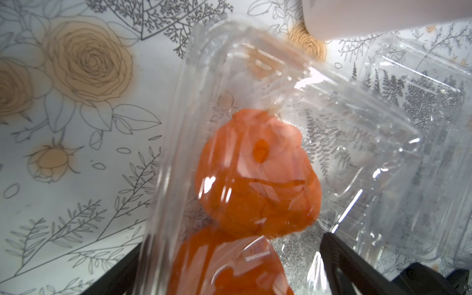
Input: How much more must the gripper move forward for its fingers to be level with the empty container at (x=421, y=84)?
A: 14.0cm B: 9.6cm C: 6.6cm D: 4.5cm
Output: A: 14.0cm
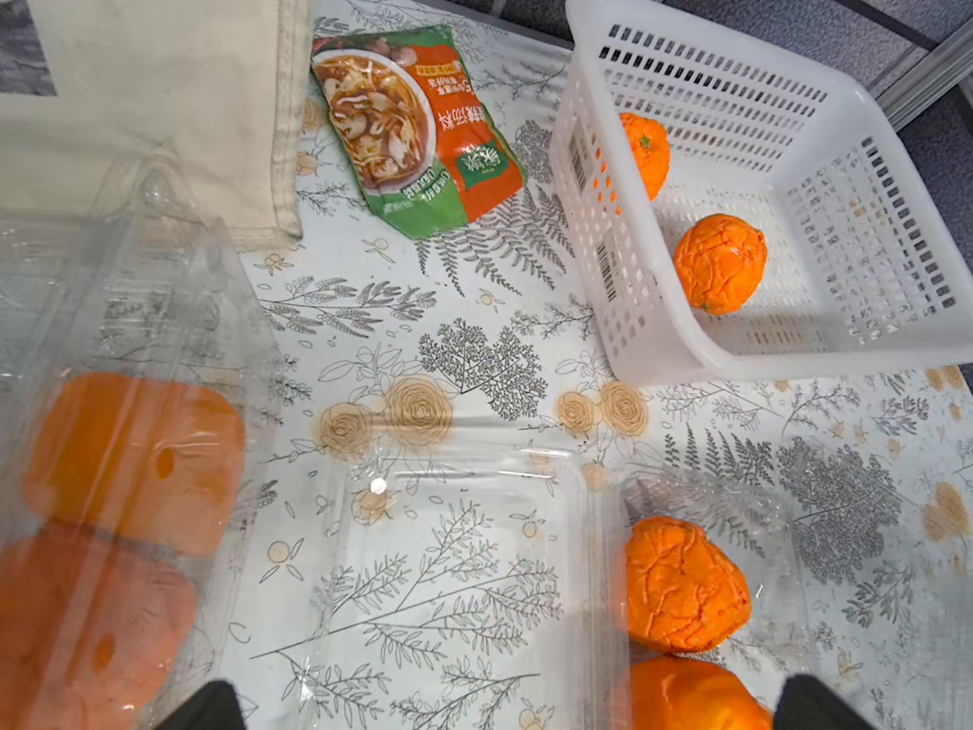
Input: How much more must the gripper move forward for its fingers to be level with the open clamshell box at (x=430, y=622)?
A: 4.6cm B: 13.1cm C: 9.2cm D: 6.5cm
Output: B: 13.1cm
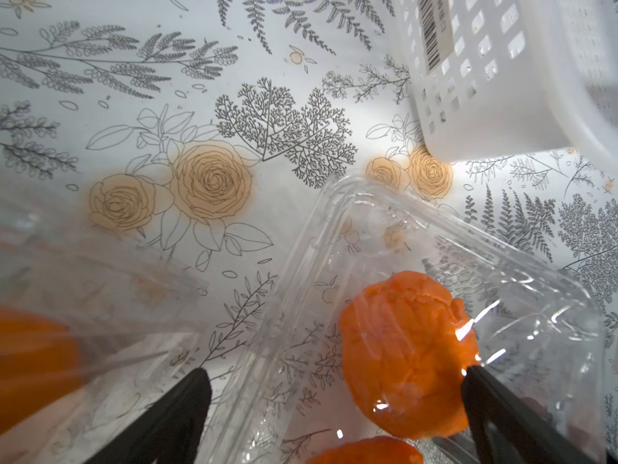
Input: How much more must the gripper move forward for its fingers to be level with the white basket at (x=500, y=125)?
A: 2.1cm B: 1.2cm C: 3.7cm D: 6.4cm
Output: D: 6.4cm
